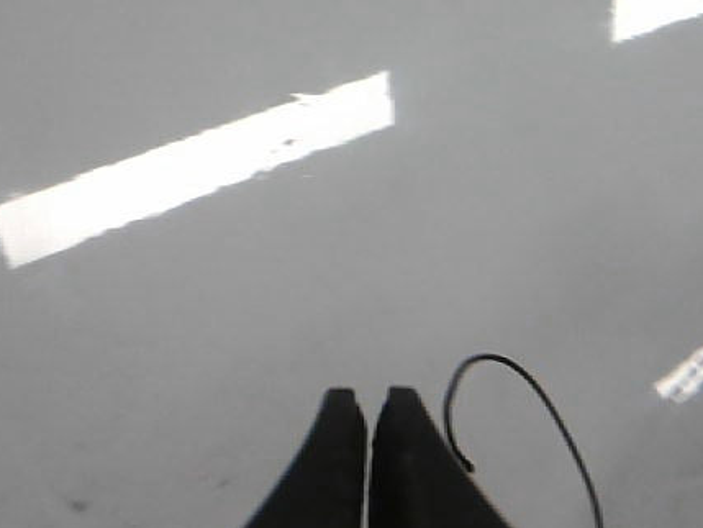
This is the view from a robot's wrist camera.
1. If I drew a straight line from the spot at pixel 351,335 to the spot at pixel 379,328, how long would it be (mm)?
13 mm
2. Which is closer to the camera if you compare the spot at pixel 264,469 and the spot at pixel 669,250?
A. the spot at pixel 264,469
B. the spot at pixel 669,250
A. the spot at pixel 264,469
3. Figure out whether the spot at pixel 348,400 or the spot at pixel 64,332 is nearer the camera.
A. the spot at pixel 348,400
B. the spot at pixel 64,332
A. the spot at pixel 348,400
